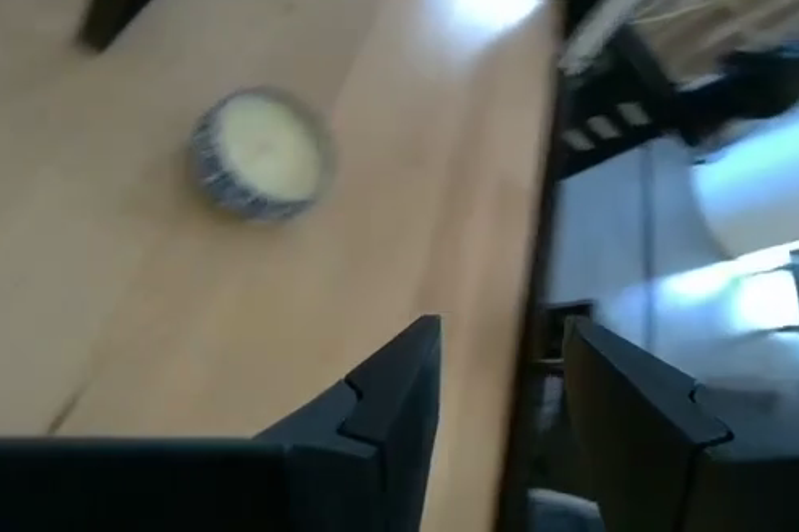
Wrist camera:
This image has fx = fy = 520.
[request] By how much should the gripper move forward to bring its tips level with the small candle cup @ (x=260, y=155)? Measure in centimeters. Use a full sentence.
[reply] The forward offset of the small candle cup @ (x=260, y=155) from the gripper's fingertips along the approach axis is 14 centimeters.
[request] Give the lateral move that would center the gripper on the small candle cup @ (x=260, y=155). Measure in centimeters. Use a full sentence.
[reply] In the left-right direction, the small candle cup @ (x=260, y=155) is displaced from the claw by 10 centimeters left.
